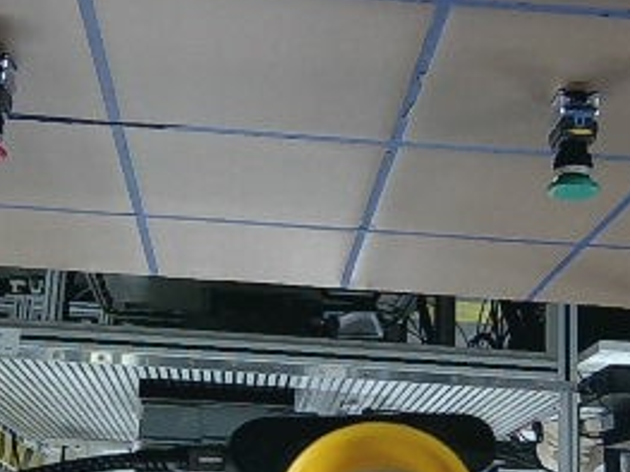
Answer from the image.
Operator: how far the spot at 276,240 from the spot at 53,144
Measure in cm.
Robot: 31.7
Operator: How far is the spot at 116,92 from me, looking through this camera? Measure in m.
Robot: 0.905
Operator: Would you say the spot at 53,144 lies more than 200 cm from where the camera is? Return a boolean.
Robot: false
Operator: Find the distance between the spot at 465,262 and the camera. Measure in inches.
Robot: 50.4
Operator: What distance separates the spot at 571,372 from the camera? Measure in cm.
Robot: 199.1
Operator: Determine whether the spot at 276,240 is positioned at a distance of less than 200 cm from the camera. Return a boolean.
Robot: true
